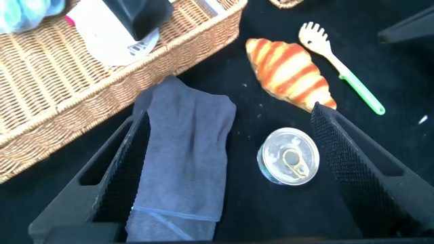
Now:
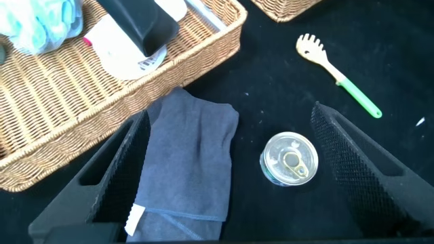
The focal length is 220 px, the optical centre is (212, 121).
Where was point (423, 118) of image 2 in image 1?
[426, 116]
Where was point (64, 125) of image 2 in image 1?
[42, 115]
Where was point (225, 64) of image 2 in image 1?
[222, 52]
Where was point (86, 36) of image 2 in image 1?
[69, 15]
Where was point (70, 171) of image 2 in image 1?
[50, 165]
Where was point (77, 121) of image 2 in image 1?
[56, 111]
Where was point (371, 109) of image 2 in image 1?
[375, 105]
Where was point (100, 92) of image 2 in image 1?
[84, 78]
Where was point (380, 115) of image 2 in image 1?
[383, 112]
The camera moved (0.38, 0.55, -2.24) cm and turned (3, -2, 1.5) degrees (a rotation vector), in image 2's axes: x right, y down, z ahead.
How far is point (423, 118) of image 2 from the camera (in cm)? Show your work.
Same point in image 1: (426, 116)
Lens distortion: small
Without the rotation = (426, 116) rotated by (-3, 2, -1.5) degrees = (441, 122)
Disparity in x = 441 − 423 = 18 px
Pixels from centre = 441 − 212 = 229 px
Depth = (focal length × move right − pixels from centre × move ahead) / disparity = (220 × 0.38 − 229 × (-2.24)) / 18 = (83.6 − (-512.96)) / 18 = 596.56 / 18 = 33.1 cm
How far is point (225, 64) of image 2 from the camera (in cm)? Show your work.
Same point in image 1: (222, 52)
Lens distortion: small
Without the rotation = (222, 52) rotated by (-3, 2, -1.5) degrees = (228, 64)
Disparity in x = 228 − 225 = 3 px, too small to triangulate
Depth ≈ 36.3 cm
